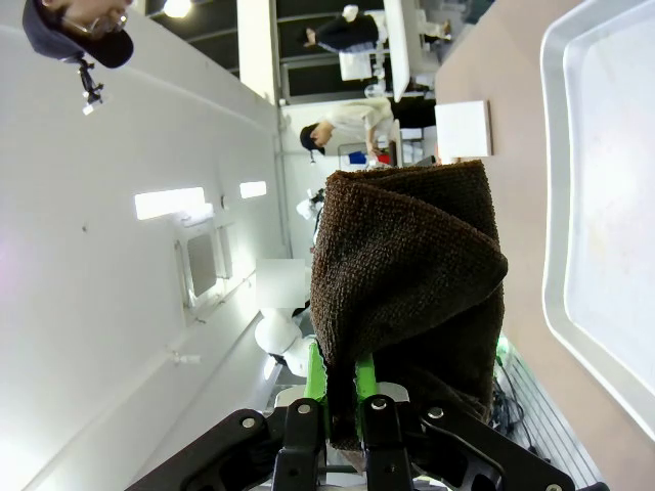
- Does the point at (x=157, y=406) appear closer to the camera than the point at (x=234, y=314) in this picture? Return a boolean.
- true
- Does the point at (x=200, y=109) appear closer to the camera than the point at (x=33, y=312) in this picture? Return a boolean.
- false
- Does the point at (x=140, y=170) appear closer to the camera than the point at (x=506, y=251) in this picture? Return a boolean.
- false
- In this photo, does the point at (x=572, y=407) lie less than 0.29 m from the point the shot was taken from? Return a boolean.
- false
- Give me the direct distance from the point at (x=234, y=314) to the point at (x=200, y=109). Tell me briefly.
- Around 2.17 m, point to point.
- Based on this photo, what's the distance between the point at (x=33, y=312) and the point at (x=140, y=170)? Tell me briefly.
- Best guess: 1.35 m.
